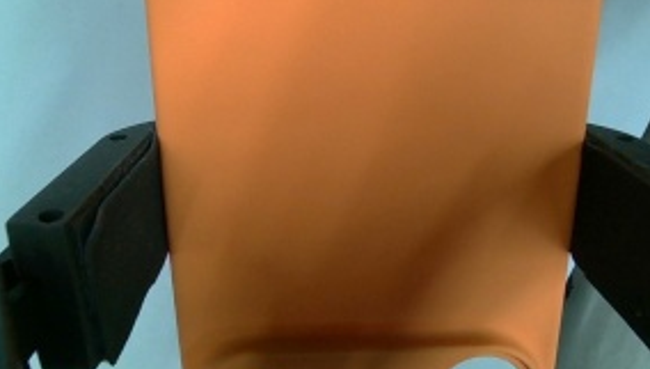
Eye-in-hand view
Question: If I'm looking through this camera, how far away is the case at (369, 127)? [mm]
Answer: Approximately 82 mm.

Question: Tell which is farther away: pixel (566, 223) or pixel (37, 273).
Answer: That would be pixel (566, 223).

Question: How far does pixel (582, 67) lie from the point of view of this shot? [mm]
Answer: Estimated at 78 mm.

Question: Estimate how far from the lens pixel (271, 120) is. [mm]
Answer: About 82 mm from the camera.

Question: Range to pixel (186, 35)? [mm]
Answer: Around 79 mm.

